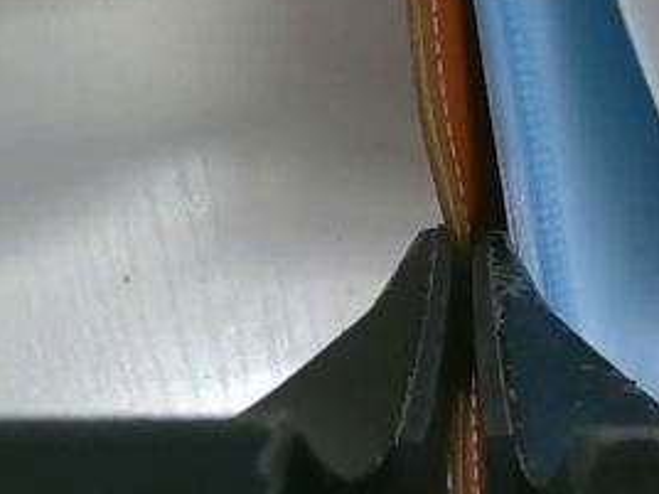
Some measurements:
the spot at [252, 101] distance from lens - 18cm
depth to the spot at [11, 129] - 16cm
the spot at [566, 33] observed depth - 15cm
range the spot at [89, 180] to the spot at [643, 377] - 10cm
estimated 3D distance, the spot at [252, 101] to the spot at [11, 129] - 4cm
